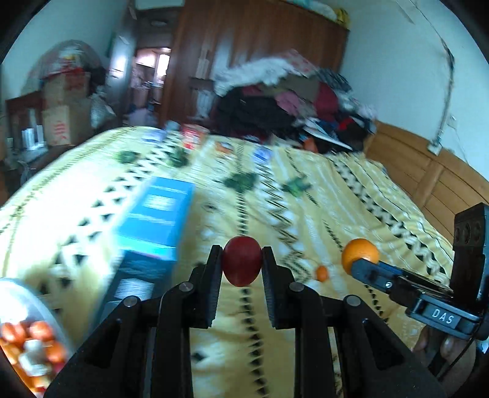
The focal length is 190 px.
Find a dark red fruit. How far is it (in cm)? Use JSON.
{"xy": [242, 265], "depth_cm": 10.4}
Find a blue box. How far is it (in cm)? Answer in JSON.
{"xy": [156, 227], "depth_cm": 22.0}
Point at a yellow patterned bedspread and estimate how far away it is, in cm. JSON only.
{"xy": [306, 214], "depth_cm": 62.1}
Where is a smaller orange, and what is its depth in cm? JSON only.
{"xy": [321, 273], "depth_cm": 38.9}
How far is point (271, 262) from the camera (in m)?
0.10
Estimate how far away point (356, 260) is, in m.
0.16
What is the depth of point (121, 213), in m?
0.40
